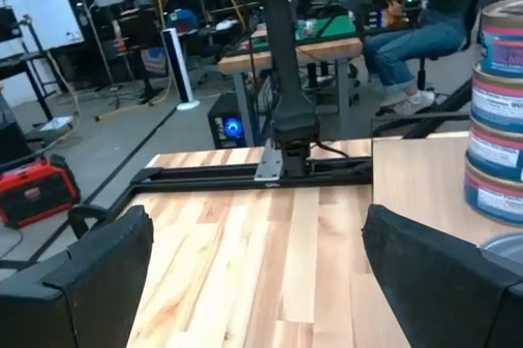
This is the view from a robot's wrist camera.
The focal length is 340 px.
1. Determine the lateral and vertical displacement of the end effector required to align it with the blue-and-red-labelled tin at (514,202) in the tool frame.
right by 22.2 cm / down by 6.4 cm
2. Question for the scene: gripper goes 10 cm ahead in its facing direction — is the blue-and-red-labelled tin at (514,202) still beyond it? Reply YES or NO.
YES
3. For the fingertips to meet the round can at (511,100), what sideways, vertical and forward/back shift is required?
right by 19.5 cm / up by 1.8 cm / forward by 14.5 cm
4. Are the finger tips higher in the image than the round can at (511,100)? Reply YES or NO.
NO
